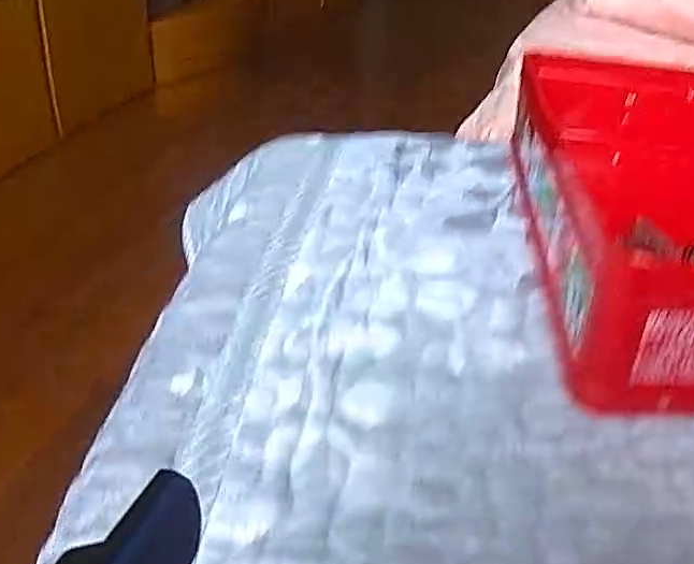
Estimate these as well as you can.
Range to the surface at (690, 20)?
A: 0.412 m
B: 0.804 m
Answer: B
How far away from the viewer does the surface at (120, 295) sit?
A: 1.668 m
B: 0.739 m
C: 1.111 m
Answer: C
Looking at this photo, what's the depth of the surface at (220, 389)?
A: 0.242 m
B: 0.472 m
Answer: A
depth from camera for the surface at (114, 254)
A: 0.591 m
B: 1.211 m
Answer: B
